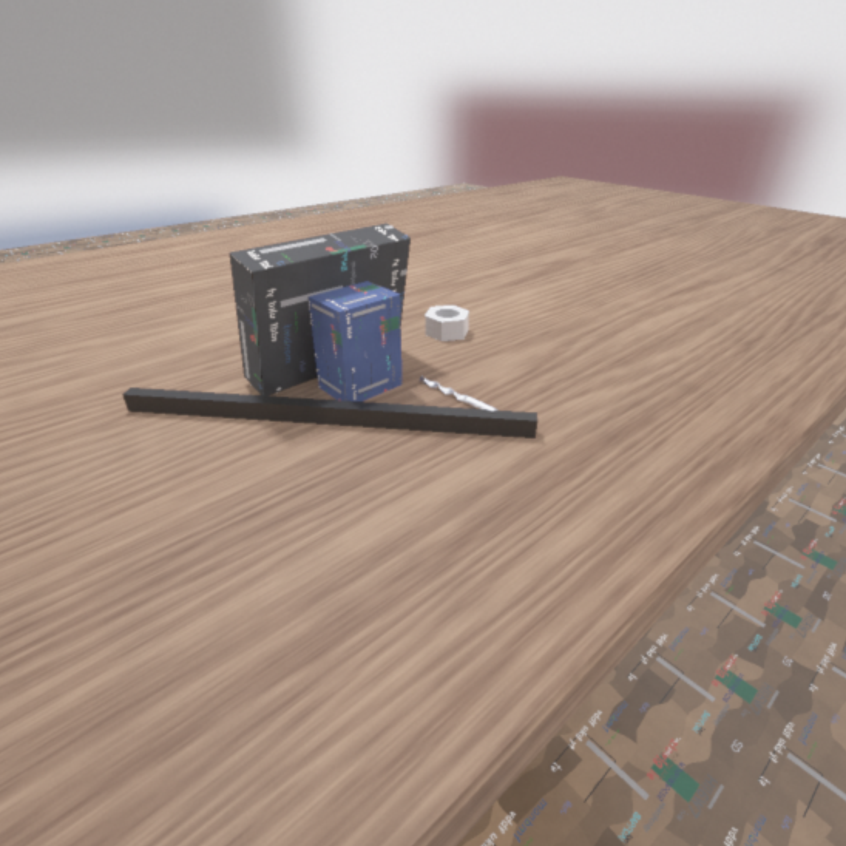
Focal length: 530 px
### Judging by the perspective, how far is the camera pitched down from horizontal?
33 deg

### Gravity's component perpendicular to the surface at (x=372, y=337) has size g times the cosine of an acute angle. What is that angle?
90 deg

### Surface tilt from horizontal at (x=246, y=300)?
90 deg

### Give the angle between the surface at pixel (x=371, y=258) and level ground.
79 deg

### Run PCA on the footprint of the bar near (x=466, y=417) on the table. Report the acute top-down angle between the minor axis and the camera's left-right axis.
83 deg

